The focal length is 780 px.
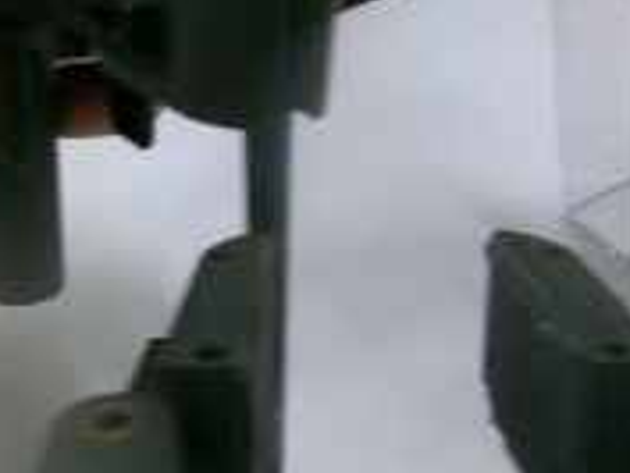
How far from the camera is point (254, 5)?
0.103m

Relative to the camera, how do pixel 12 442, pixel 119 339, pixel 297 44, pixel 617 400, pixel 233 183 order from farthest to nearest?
pixel 233 183
pixel 119 339
pixel 12 442
pixel 297 44
pixel 617 400

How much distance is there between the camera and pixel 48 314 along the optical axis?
31.6 cm

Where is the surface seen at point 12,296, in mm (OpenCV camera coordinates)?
(-85, 17, 216)

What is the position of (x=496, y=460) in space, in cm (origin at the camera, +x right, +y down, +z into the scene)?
(5.0, 6.2, 21.2)

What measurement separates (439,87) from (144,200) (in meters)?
0.164

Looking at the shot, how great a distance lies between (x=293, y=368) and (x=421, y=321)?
46 millimetres

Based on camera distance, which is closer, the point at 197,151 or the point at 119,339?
the point at 119,339

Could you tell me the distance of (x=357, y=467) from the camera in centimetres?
22.0

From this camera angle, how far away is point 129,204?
37.6cm

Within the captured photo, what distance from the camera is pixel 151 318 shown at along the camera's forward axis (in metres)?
0.298

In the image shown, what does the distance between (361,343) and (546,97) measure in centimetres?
18.1

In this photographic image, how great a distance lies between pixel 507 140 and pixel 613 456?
286 millimetres

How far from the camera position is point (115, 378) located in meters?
0.274

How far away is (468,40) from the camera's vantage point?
1.476 ft

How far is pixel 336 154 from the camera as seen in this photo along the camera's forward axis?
0.373 m

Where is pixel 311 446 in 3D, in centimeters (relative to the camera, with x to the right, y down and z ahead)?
(-0.1, 6.3, 23.0)

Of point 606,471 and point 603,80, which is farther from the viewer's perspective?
point 603,80

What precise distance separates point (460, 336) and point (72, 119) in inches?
5.44

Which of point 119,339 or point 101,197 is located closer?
point 119,339

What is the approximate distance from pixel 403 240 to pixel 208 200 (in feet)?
0.345

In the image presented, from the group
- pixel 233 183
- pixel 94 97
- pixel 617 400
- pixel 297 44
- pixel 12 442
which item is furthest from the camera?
pixel 233 183

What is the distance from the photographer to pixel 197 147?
410 millimetres
